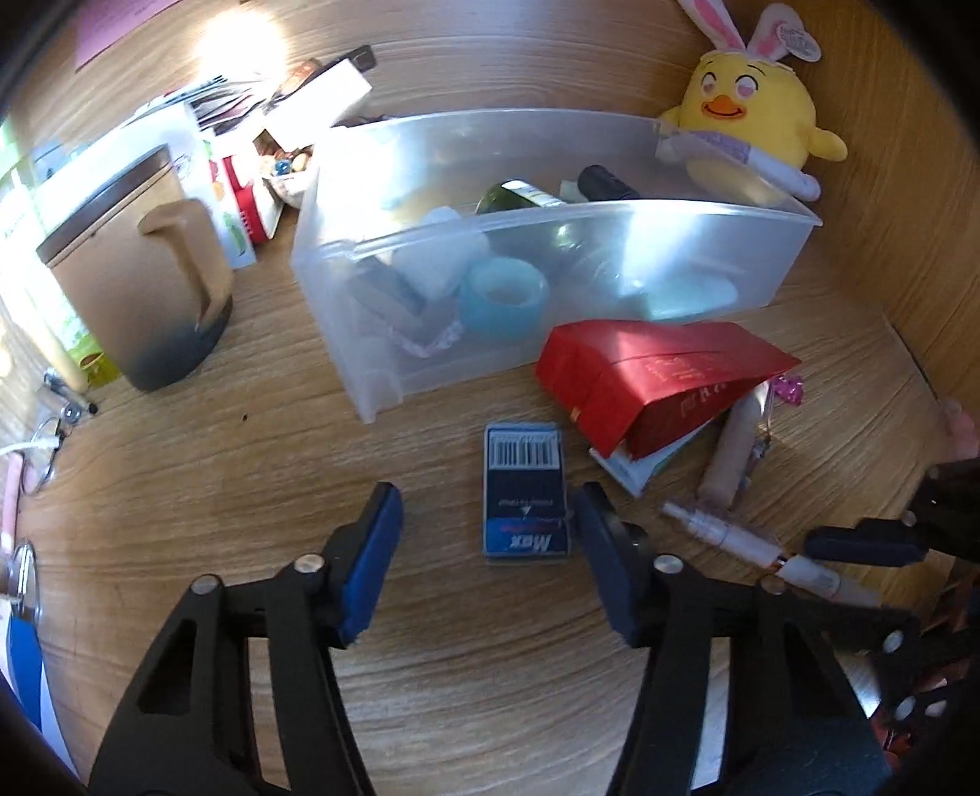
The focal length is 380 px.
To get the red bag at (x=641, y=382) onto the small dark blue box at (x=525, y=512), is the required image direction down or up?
down

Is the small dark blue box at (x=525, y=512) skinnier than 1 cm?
no

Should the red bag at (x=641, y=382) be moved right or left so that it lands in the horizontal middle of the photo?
left

